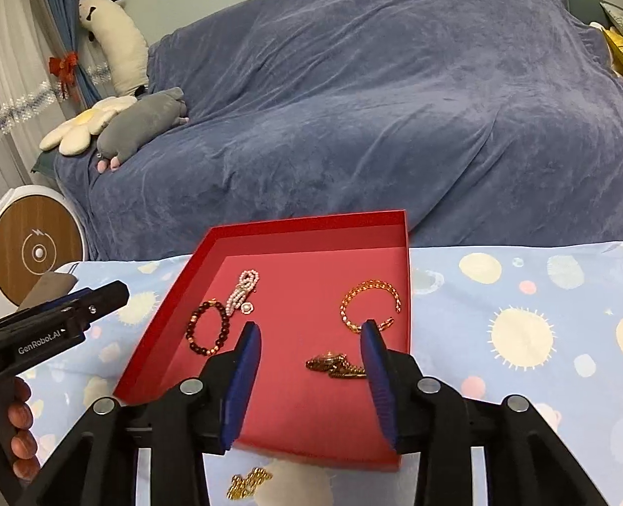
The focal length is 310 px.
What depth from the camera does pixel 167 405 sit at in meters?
0.07

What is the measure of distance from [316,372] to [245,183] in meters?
0.64

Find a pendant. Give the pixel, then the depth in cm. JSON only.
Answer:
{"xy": [247, 308], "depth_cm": 31.6}

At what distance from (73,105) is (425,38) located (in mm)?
1742

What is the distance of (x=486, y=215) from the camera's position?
645 mm

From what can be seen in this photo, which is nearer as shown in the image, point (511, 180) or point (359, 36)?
point (511, 180)

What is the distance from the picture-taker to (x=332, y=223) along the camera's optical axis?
33.1 centimetres

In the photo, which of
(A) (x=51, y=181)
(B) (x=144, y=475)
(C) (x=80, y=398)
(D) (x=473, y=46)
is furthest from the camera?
(A) (x=51, y=181)

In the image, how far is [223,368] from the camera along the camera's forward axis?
0.286ft

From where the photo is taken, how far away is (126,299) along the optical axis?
0.617 ft

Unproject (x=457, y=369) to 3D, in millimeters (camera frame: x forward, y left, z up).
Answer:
(214, -117, -94)

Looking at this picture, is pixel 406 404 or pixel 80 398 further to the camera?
pixel 80 398

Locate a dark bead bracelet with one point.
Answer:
[208, 327]

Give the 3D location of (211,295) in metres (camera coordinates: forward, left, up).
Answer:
(0.350, 0.119, -0.051)

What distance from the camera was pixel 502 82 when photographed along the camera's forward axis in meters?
0.68

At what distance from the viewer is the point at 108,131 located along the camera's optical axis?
93.8 cm

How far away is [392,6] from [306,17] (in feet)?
1.07

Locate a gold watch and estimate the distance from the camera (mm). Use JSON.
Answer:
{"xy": [337, 365], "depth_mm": 239}

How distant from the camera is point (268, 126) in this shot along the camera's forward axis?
0.80 m

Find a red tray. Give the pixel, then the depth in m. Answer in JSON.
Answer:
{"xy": [309, 438], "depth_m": 0.203}

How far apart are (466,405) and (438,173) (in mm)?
666

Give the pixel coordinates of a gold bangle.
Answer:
(370, 306)

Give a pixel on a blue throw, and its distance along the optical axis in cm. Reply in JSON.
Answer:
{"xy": [384, 99], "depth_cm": 74.3}
